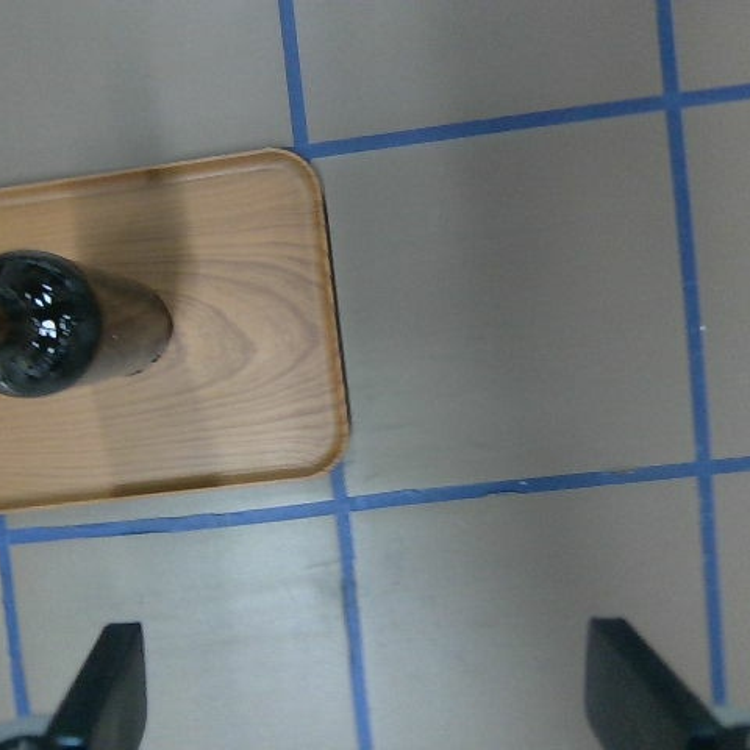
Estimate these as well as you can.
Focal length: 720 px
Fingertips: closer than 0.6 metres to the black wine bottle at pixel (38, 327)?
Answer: yes
